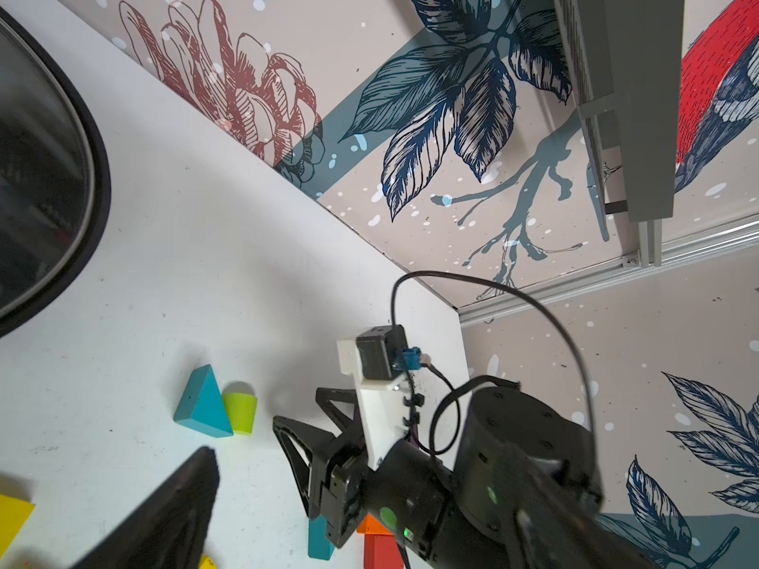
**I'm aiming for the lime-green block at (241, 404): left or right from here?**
My answer: left.

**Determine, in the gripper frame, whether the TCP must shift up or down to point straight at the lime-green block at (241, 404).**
Move down.

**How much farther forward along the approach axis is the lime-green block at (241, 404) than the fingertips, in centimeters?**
14.7 cm from the fingertips.

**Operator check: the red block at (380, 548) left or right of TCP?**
From what I can see, right.

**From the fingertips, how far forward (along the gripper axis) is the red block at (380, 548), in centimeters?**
Roughly 13.3 cm ahead of the tips.

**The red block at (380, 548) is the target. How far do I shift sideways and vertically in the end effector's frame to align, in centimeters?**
You'd move 2.9 cm right and 33.4 cm down.

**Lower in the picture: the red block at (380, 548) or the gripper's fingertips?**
The red block at (380, 548) is lower in the picture.

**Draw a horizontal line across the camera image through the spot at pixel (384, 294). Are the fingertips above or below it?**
The fingertips appear below the spot at pixel (384, 294) in the camera image.

